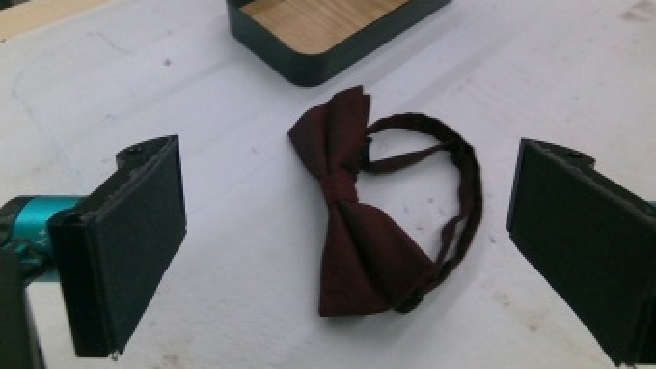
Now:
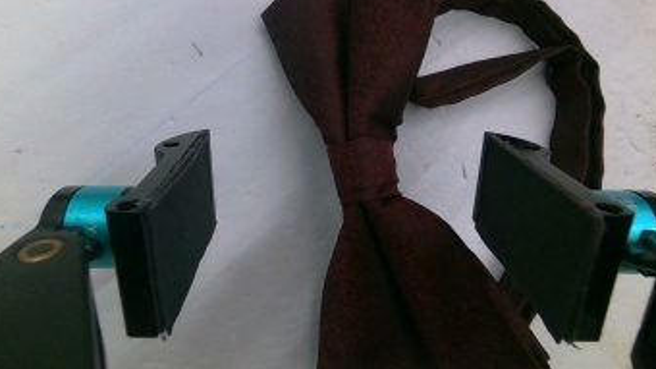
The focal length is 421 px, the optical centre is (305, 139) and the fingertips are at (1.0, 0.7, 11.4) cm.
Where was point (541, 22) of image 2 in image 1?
[439, 128]
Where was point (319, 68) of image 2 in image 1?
[314, 147]
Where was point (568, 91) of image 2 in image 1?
[462, 163]
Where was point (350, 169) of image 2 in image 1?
[331, 189]
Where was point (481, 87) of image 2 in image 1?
[409, 163]
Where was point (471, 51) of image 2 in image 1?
[405, 148]
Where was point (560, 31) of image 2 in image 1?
[448, 132]
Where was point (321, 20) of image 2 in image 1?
[315, 127]
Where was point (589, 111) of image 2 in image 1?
[471, 170]
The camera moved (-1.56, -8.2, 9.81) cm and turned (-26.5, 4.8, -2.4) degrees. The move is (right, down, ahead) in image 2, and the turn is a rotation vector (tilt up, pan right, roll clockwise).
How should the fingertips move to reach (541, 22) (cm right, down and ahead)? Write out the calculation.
Match in image 1: (439, 128)
Lens distortion: small
Corrected for the turn = (439, 128) rotated by (26.5, -4.8, 2.4) degrees = (420, -76)
Disparity in x = 420 − 541 = -121 px
Pixels from centre = 420 − 305 = 115 px
Depth = (focal length × move right − pixels from centre × move ahead) / disparity = (421 × (-1.56) − 115 × 9.81) / (-121) = (-656.76 − 1128.15) / (-121) = -1784.91 / (-121) = 14.8 cm
Right of the camera = (x − centre x) × depth / focal length = (541 − 305) × 14.8 / 421 = 8.3 cm
Down from the camera = (y − centre y) × depth / focal length = (22 − 139) × 14.8 / 421 = -4.1 cm
Offset = (right, down, depth) − fingertips = (8.3, -4.1, 14.8) − (1.0, 0.7, 11.4) = (7.3, -4.8, 3.4) cm
Between the fingers? no
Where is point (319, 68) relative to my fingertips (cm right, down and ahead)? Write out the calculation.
Match in image 1: (314, 147)
Lens distortion: small
Corrected for the turn = (314, 147) rotated by (26.5, -4.8, 2.4) degrees = (281, -62)
Disparity in y = -62 − 68 = -130 px
Pixels from centre = -62 − 139 = -201 px
Depth = (focal length × move down − pixels from centre × move ahead) / disparity = (421 × (-8.2) − (-201) × 9.81) / (-130) = (-3452.2 − (-1971.81)) / (-130) = -1480.39 / (-130) = 11.4 cm
Right of the camera = (x − centre x) × depth / focal length = (319 − 305) × 11.4 / 421 = 0.4 cm
Down from the camera = (y − centre y) × depth / focal length = (68 − 139) × 11.4 / 421 = -1.9 cm
Offset = (right, down, depth) − fingertips = (0.4, -1.9, 11.4) − (1.0, 0.7, 11.4) = (-0.6, -2.6, 0.0) cm
Between the fingers? no
